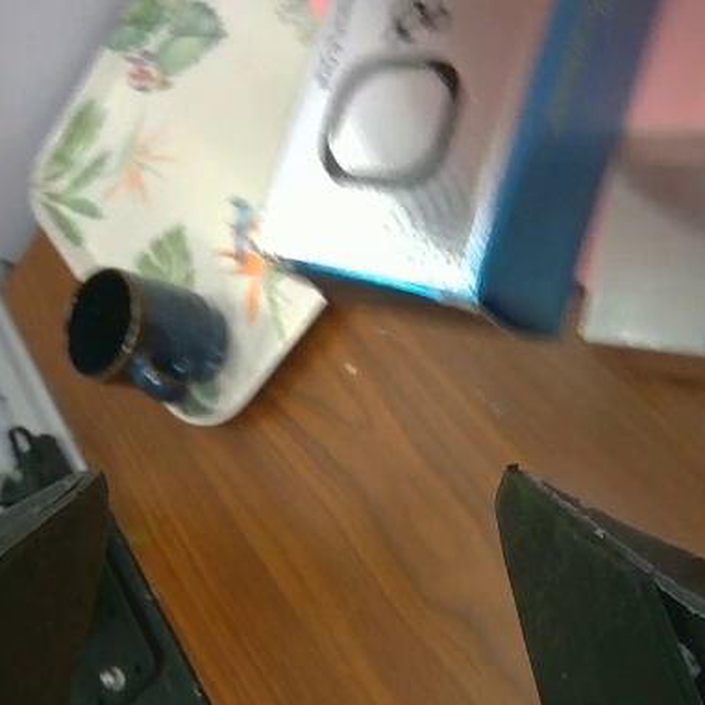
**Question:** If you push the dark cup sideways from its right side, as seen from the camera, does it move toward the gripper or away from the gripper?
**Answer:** Away from the gripper

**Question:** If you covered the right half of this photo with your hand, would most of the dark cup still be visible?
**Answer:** Yes

